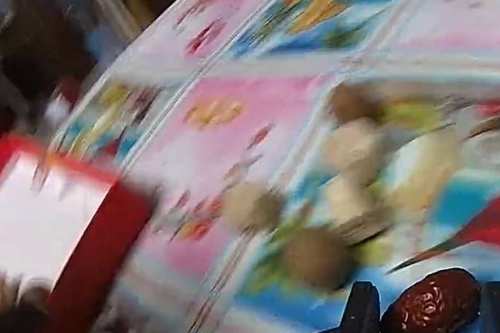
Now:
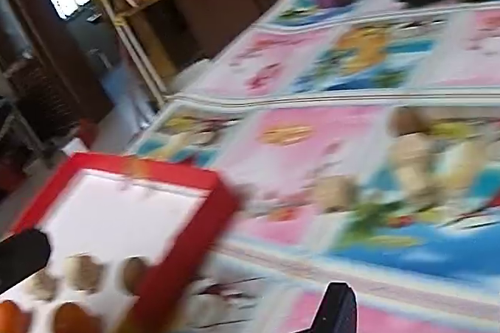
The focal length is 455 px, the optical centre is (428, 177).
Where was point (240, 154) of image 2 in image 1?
[162, 139]
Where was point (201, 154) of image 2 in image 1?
[127, 136]
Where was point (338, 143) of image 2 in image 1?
[270, 128]
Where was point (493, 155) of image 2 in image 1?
[469, 158]
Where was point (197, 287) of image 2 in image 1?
[101, 323]
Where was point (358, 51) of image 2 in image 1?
[309, 4]
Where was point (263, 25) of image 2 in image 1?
out of view
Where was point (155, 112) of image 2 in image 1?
hidden
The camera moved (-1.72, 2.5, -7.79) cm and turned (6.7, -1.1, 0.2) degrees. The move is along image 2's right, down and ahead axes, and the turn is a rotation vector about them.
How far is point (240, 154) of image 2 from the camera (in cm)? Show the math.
Same point in image 1: (162, 139)
Lens distortion: too large to triangulate
Estimated depth ≈ 33.6 cm
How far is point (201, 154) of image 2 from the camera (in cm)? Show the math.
Same point in image 1: (127, 136)
Lens distortion: too large to triangulate
Estimated depth ≈ 36.0 cm
